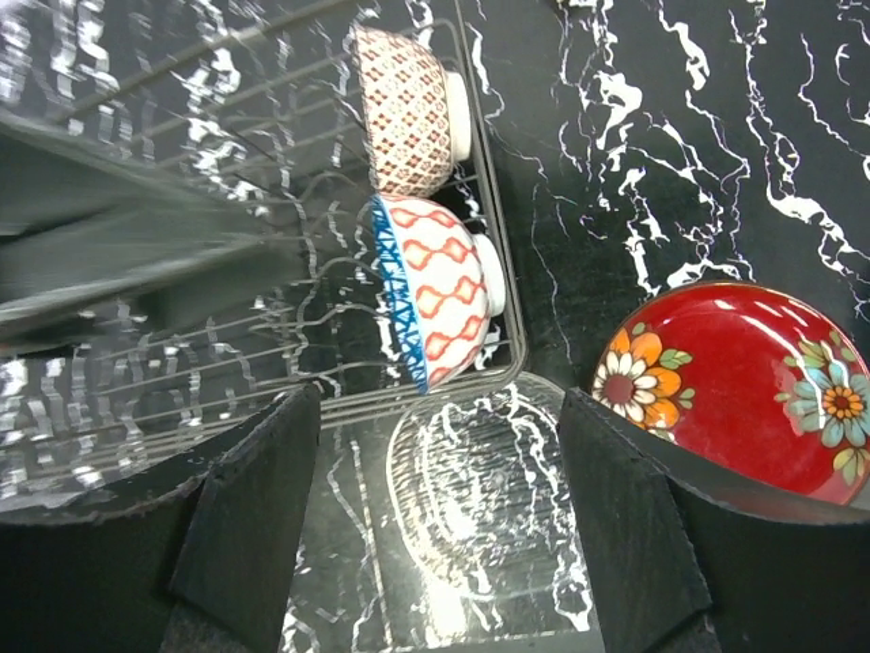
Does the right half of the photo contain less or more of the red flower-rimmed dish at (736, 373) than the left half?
More
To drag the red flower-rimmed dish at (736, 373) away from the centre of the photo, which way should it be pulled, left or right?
Right
